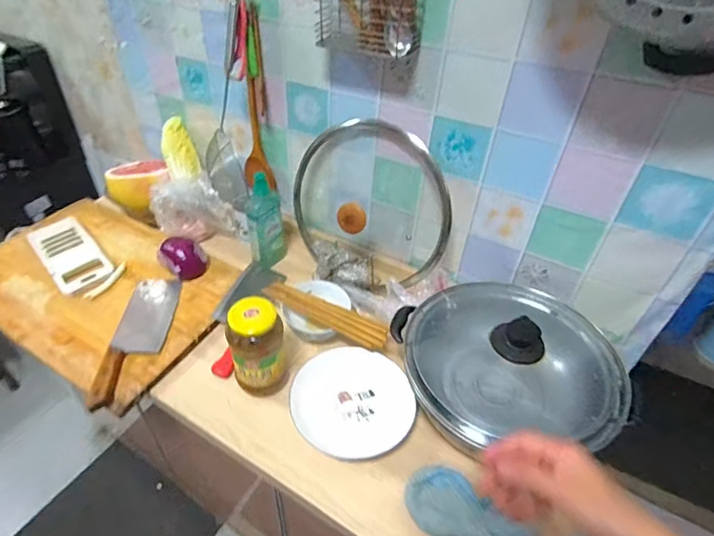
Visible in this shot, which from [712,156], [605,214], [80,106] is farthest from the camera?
[80,106]

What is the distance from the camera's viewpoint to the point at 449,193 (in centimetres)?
79.4

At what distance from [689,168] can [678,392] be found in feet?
4.978

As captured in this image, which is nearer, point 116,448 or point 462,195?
point 462,195

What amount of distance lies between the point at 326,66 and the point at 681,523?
4.948ft

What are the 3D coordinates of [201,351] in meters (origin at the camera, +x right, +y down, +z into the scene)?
(-0.277, 0.147, 0.773)

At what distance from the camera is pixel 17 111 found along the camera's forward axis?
116.3cm

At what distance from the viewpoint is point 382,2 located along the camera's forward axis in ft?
2.076

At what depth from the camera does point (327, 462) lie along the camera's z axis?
65.6cm

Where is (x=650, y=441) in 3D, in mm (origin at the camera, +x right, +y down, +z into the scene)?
(1128, 673, 1863)

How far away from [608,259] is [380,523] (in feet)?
1.700

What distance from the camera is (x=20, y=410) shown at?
4.698 ft

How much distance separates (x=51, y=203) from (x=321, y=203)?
92.6cm

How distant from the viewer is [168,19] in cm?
87.8

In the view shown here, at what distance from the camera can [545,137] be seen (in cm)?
67.5

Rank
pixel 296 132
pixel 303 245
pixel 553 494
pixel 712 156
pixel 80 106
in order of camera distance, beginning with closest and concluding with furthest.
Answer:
1. pixel 553 494
2. pixel 712 156
3. pixel 296 132
4. pixel 303 245
5. pixel 80 106

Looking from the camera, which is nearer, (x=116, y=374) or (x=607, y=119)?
(x=607, y=119)

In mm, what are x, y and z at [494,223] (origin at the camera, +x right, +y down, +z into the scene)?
(232, -76, 796)

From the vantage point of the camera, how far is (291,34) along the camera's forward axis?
78.1 cm

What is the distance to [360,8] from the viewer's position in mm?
674

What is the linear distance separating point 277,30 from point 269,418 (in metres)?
0.664

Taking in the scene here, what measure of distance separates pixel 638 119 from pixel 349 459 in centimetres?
60.0

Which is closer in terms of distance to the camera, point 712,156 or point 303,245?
point 712,156
